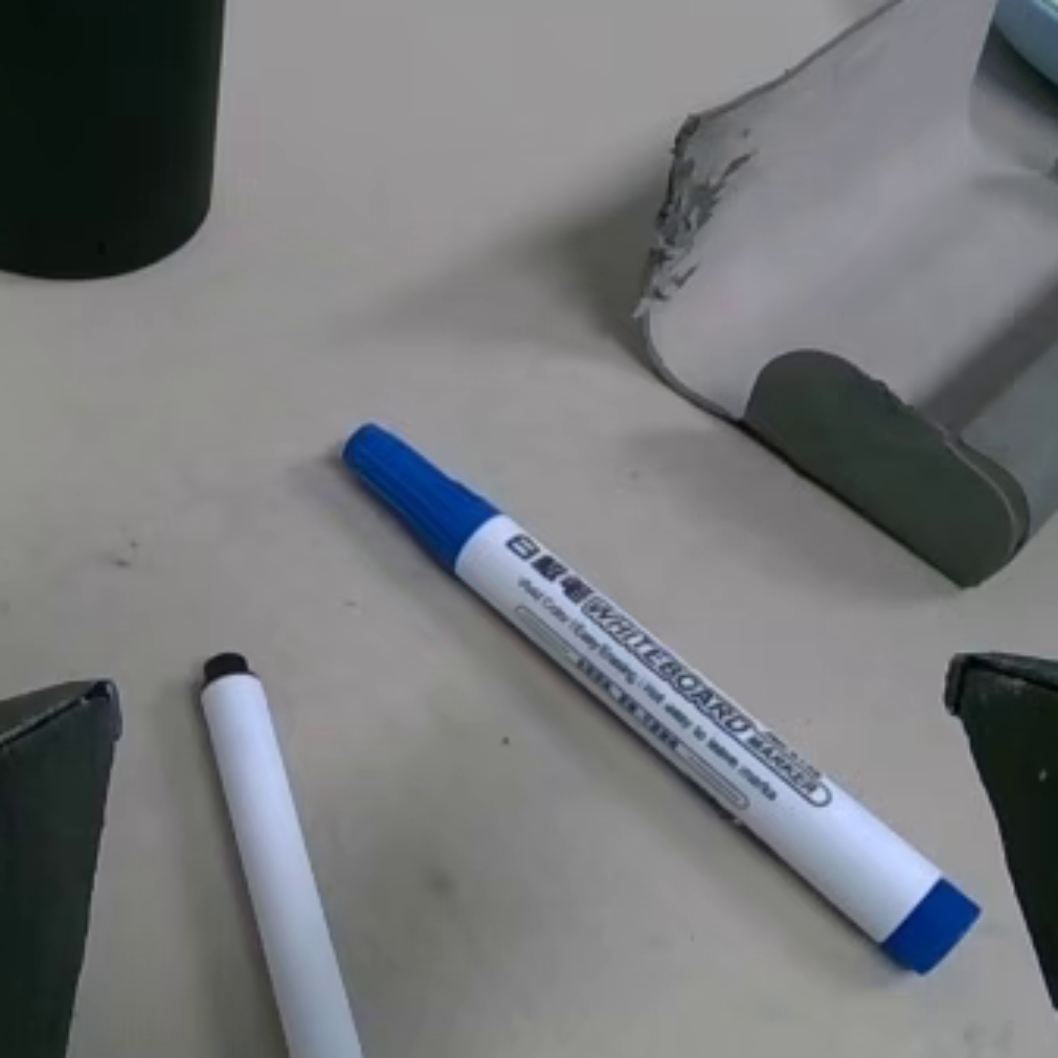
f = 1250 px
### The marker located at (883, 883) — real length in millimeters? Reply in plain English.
Physically, the marker located at (883, 883) is about 110 mm in length.

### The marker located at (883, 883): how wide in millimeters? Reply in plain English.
The marker located at (883, 883) has a width of 12 mm.

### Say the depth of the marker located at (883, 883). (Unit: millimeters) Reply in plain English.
Looking through the camera, the marker located at (883, 883) is about 154 mm away.

